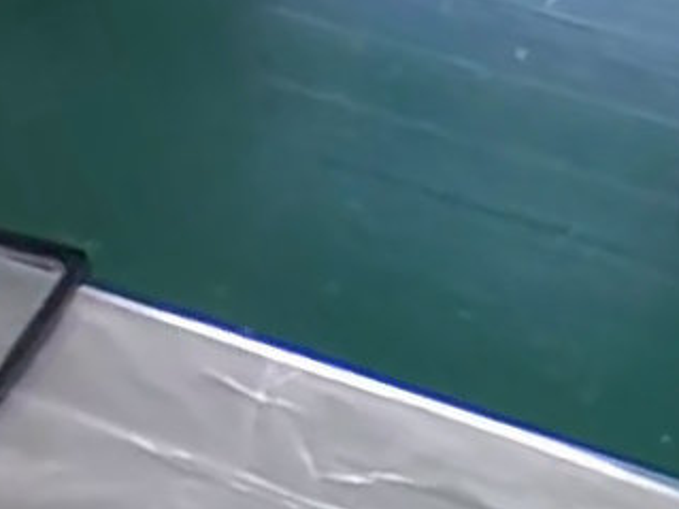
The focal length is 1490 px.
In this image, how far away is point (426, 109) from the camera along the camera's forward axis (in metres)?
0.671

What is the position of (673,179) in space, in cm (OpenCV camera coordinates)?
(14.9, -3.3, 66.4)

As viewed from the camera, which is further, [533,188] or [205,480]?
[533,188]

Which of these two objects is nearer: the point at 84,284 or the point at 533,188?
the point at 84,284

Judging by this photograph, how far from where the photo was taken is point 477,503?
0.477 meters

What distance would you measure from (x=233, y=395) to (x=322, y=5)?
311 mm

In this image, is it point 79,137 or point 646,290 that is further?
point 79,137

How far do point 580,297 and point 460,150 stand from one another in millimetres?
106

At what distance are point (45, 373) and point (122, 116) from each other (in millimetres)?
322

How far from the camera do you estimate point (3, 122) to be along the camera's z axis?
2.532 ft

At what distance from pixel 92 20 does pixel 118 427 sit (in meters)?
0.399

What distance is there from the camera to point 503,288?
57.2 cm

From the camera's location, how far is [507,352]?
548mm

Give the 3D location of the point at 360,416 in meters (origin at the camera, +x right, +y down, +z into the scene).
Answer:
(0.007, 0.054, 0.501)

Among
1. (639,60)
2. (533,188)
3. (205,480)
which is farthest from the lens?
(639,60)

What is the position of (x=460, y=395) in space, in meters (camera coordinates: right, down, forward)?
(0.043, 0.050, 0.529)

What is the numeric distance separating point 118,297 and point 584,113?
0.846 feet

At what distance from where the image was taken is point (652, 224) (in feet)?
2.059

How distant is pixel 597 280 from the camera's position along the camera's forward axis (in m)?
0.586

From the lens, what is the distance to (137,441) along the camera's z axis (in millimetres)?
486

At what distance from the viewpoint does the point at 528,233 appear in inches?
23.81

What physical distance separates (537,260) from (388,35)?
19.0 centimetres

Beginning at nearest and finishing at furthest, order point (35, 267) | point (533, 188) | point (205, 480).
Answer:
point (205, 480) < point (35, 267) < point (533, 188)
